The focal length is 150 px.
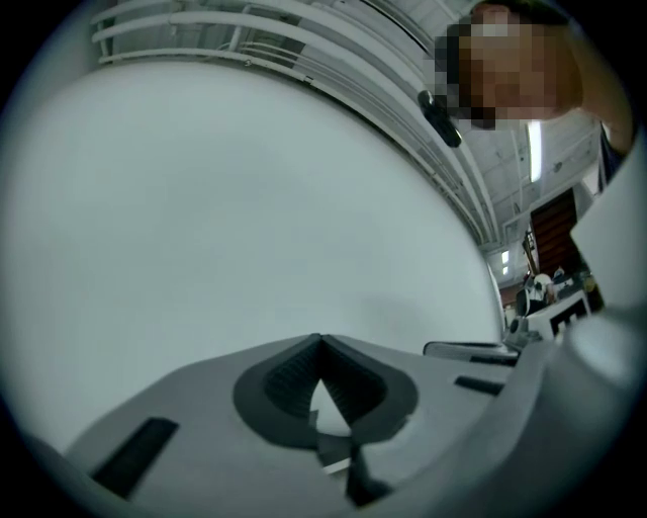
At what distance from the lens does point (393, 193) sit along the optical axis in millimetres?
575

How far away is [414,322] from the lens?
34.8 centimetres

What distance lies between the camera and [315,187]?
33.4cm

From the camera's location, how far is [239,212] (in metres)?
0.221

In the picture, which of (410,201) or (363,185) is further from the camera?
(410,201)

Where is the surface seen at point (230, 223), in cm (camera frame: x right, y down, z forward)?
(-14.0, -5.6, 20.9)

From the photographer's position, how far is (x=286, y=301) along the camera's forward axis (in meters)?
0.212

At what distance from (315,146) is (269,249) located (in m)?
0.394

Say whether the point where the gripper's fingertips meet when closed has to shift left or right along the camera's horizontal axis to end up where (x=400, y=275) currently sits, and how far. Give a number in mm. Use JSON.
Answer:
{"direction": "right", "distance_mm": 200}

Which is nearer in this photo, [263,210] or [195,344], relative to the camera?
[195,344]

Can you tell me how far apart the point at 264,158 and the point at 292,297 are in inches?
11.88

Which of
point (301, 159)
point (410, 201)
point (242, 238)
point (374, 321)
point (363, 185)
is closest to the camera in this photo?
point (242, 238)

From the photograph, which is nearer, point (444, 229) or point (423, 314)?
point (423, 314)

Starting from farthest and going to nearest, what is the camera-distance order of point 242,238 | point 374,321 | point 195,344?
point 374,321, point 242,238, point 195,344

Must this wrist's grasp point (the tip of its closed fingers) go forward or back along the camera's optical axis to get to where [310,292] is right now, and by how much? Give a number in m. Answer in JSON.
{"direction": "forward", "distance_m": 0.126}

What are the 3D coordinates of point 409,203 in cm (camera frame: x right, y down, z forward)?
(41.1, -26.5, 64.1)

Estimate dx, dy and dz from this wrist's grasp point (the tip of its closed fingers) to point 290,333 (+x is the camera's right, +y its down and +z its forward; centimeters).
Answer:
(-5.3, 5.0, 8.9)

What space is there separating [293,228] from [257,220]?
0.064 metres

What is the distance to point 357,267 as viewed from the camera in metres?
0.307

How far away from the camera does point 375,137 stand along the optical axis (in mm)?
895

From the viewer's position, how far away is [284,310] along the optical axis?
0.207 metres

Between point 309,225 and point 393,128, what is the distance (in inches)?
54.48

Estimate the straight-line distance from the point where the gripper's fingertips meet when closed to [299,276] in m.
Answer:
0.137

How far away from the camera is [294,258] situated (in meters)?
0.244

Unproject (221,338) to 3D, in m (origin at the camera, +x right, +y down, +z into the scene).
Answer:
(-0.123, 0.096, 0.154)

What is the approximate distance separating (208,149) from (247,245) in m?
0.236

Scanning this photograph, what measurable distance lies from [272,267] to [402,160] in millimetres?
1333
